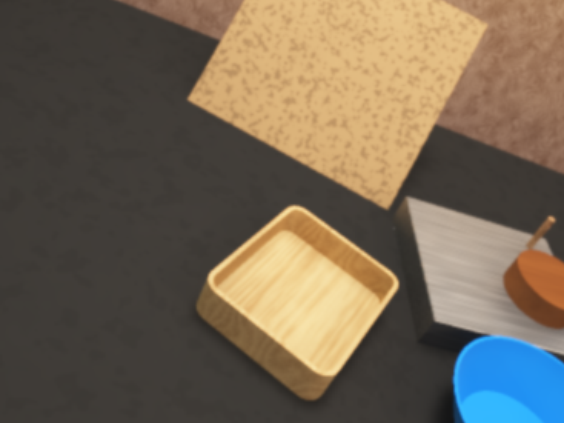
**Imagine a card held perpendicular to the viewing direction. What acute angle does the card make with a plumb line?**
38 deg

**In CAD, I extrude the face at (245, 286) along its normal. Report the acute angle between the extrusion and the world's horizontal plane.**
90 deg

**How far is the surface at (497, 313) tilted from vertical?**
90 deg

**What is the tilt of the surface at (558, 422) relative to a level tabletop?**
57 deg

